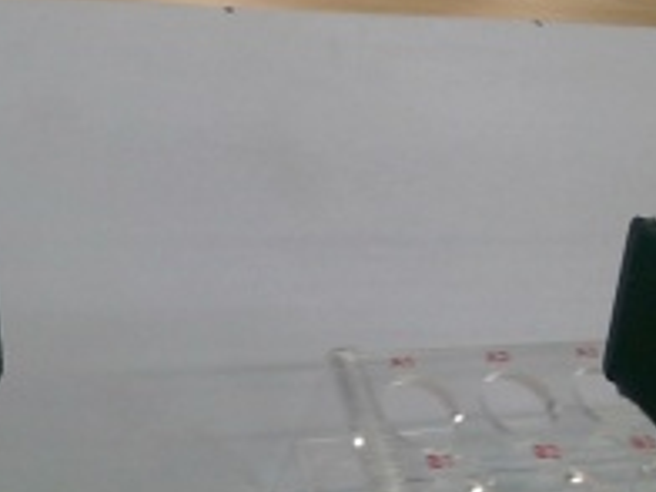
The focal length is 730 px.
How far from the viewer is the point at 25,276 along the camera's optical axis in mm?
241

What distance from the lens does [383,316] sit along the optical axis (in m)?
0.271

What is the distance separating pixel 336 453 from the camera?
22.5 centimetres

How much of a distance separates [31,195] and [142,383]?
0.308 ft

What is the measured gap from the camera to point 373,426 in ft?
0.503

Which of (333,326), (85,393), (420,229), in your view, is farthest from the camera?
(420,229)

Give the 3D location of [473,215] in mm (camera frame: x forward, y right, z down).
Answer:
(325, 61, -13)

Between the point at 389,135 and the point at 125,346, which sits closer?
the point at 125,346

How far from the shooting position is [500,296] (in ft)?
0.965

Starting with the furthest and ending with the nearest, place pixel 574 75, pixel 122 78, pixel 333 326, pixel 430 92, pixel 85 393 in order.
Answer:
pixel 574 75 → pixel 430 92 → pixel 122 78 → pixel 333 326 → pixel 85 393

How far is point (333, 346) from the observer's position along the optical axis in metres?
0.255

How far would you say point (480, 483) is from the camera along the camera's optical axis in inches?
5.98

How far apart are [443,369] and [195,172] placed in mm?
166

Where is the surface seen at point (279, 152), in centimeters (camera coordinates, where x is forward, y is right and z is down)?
(32.3, -2.2, -4.2)

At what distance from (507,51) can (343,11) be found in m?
0.107

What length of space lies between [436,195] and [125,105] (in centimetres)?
14.5

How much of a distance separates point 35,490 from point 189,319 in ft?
0.252

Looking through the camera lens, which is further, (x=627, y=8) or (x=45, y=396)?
(x=627, y=8)

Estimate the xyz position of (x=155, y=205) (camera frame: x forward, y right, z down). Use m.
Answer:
(0.281, -0.068, -0.016)

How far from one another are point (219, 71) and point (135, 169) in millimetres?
88

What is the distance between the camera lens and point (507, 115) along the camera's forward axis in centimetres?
39.1

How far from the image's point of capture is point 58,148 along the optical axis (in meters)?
0.290

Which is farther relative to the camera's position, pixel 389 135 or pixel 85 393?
pixel 389 135
